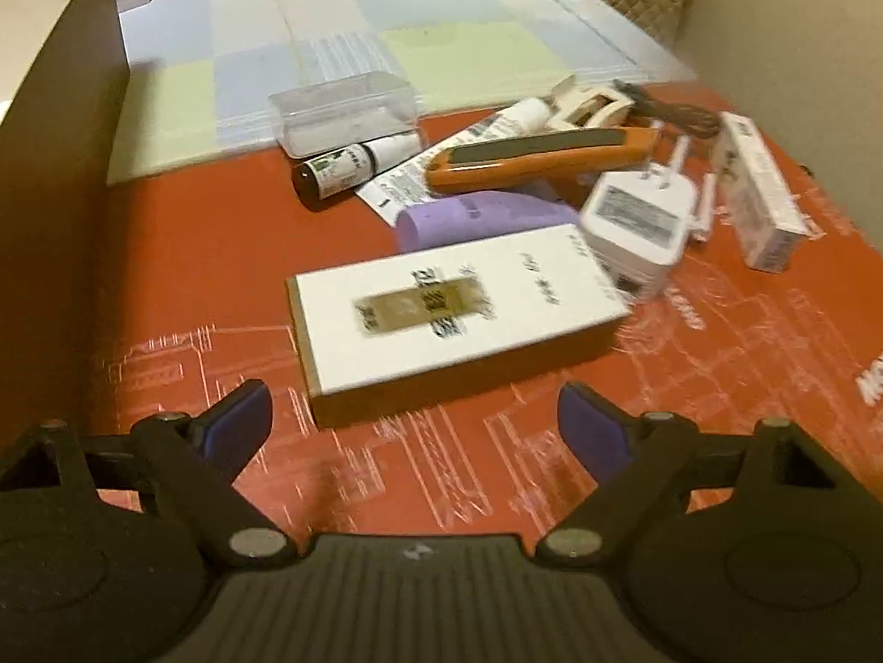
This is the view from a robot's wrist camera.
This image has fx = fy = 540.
If the white plug-in router near (639, 225) were pushed a little toward the left edge of the frame, would it get farther from the centre?
a: no b: yes

a

Would cropping away the right half of this picture keep the long white carton near (755, 189) in view?
a: no b: yes

a

Suppose something hits the white plug-in router near (639, 225) on the side opposite the purple tube near (473, 218). Does the white plug-in router near (639, 225) move right or left in the image?
a: right b: left

b

